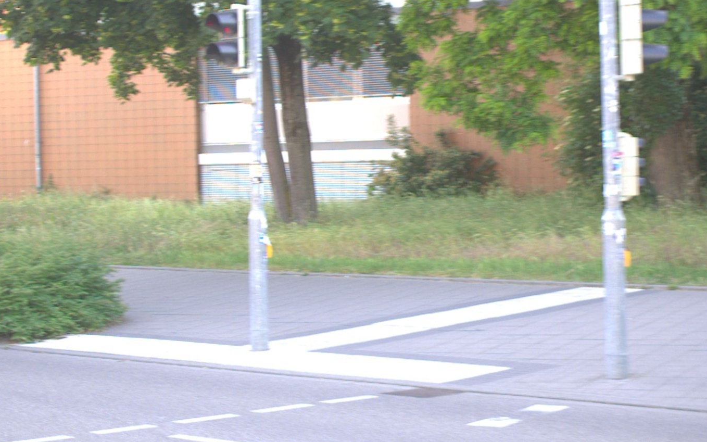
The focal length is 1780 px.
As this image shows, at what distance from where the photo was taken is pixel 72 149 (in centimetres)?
4522

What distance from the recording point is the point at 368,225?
28.6m

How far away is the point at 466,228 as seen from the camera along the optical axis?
2567 centimetres

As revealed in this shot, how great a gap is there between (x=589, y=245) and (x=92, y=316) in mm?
6740

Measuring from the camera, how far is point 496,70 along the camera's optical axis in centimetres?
2316

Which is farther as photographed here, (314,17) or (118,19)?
(118,19)

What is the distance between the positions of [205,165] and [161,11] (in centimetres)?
1477

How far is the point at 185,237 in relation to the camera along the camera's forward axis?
28.8 m

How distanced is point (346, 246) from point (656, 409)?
13498mm

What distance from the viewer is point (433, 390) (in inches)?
550

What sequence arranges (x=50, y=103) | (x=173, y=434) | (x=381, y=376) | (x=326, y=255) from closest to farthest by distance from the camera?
(x=173, y=434) → (x=381, y=376) → (x=326, y=255) → (x=50, y=103)

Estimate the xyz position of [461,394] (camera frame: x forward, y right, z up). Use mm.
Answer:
(13740, 828, -1327)

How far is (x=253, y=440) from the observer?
11371 millimetres

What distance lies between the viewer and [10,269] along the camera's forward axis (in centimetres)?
1869

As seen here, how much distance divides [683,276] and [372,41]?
5347 millimetres

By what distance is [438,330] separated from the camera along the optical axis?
58.3 feet

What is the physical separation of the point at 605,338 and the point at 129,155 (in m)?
29.1

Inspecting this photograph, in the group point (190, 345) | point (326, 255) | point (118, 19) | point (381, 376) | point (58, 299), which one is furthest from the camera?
point (118, 19)

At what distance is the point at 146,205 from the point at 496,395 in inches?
906

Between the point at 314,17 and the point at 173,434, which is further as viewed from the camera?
the point at 314,17

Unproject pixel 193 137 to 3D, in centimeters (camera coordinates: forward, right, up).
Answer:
(4338, -389, 202)

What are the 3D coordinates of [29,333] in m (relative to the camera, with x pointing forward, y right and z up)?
(18.49, -3.36, -1.16)

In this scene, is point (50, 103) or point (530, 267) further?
point (50, 103)
